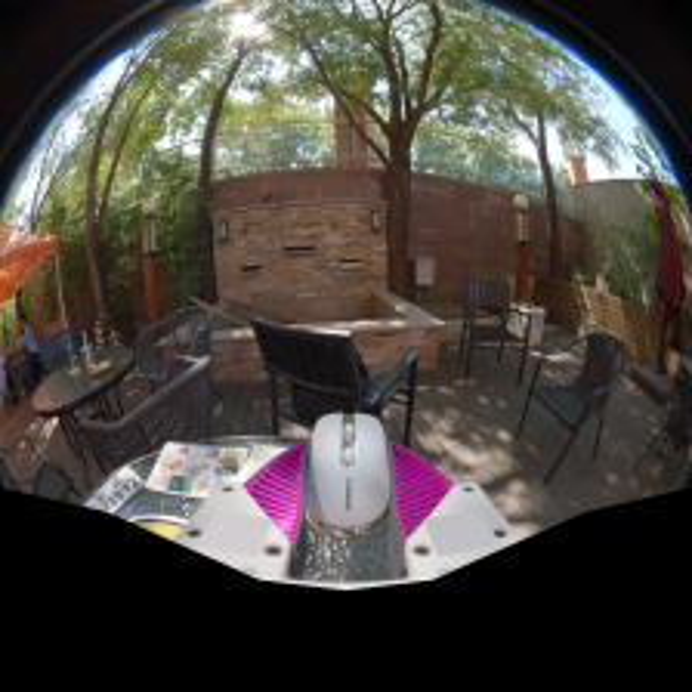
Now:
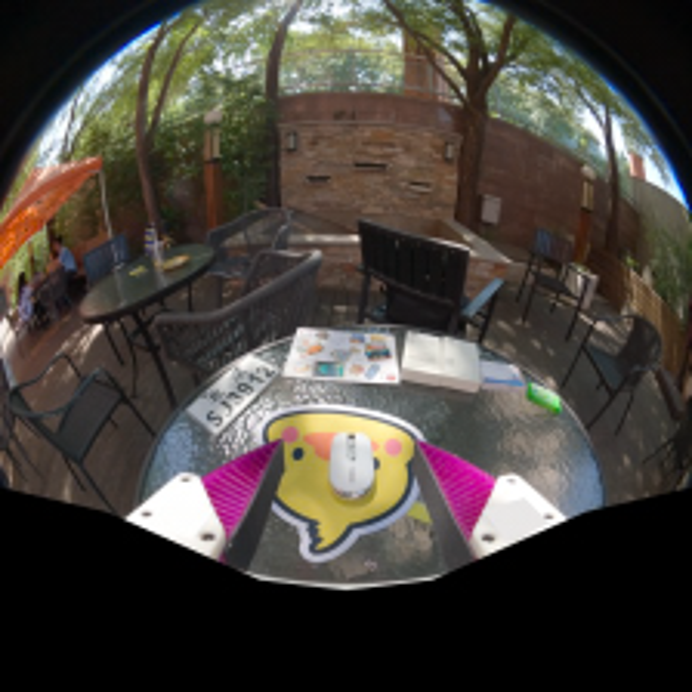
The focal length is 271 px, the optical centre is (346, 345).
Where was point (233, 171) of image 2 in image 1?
[169, 264]
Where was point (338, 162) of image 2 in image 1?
[268, 249]
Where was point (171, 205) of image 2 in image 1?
[118, 298]
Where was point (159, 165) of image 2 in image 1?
[106, 254]
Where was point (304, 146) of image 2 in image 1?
[235, 235]
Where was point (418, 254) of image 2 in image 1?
[305, 347]
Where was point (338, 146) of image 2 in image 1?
[267, 232]
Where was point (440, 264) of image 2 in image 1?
[326, 354]
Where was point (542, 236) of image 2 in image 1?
[473, 287]
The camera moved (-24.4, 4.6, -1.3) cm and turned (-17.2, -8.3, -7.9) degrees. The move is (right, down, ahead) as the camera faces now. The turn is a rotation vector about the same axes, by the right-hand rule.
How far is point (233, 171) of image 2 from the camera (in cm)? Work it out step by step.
Match in image 1: (169, 264)
Lens distortion: too large to triangulate
Depth ≈ 271.0 cm
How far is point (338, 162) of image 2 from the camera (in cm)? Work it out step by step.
Match in image 1: (268, 249)
Lens distortion: too large to triangulate
Depth ≈ 320.6 cm
